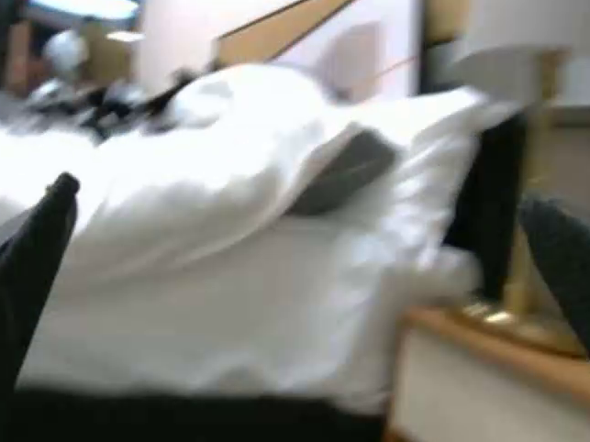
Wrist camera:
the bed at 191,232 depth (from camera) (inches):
24
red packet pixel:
Red packet not visible.
